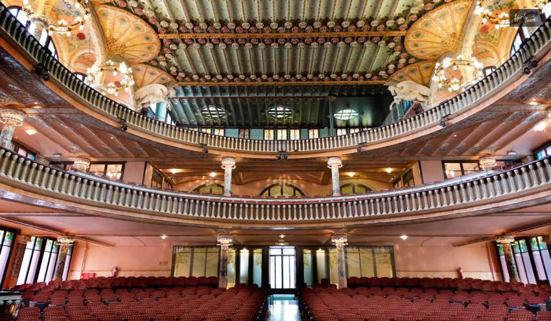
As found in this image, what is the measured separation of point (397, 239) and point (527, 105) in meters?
9.02

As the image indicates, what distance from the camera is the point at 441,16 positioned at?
15.6 metres

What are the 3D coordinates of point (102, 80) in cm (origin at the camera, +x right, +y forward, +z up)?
(-883, 1653, 409)

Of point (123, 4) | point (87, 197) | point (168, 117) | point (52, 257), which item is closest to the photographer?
point (87, 197)

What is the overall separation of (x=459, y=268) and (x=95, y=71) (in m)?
21.8

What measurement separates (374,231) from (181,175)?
44.4ft

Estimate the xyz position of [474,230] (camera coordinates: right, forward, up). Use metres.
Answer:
(9.22, 14.97, -3.22)

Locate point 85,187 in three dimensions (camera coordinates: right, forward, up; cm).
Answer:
(-691, 1179, -98)

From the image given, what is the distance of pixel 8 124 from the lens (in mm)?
12023

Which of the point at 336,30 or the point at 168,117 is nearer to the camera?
the point at 336,30

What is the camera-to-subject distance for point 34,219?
1309 centimetres

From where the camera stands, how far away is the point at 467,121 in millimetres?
14109

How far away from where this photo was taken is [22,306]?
930cm

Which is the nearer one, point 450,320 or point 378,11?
point 450,320

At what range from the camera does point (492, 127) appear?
14898 mm

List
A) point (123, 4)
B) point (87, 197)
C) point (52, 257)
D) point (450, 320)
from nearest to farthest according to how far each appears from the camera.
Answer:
1. point (450, 320)
2. point (87, 197)
3. point (123, 4)
4. point (52, 257)

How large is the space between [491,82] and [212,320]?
43.1 ft

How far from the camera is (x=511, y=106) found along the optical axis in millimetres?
12703

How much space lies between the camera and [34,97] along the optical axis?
39.4ft

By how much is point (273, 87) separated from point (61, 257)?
14737mm

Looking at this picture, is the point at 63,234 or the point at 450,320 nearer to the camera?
the point at 450,320

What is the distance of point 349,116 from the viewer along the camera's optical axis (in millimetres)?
23250

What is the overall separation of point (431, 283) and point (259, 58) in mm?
14559
